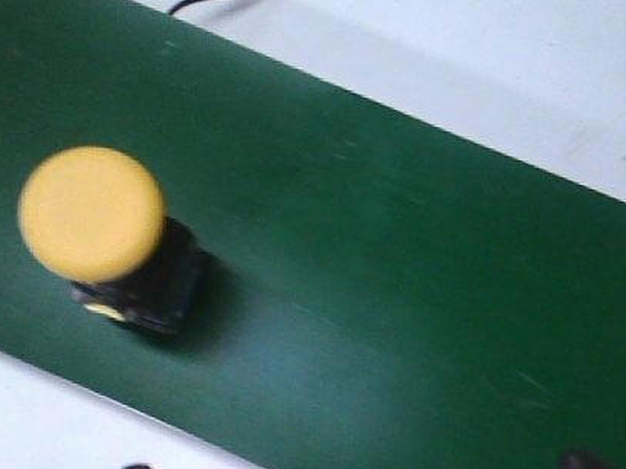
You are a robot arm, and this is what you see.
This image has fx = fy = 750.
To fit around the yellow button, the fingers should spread 3.9 centimeters.
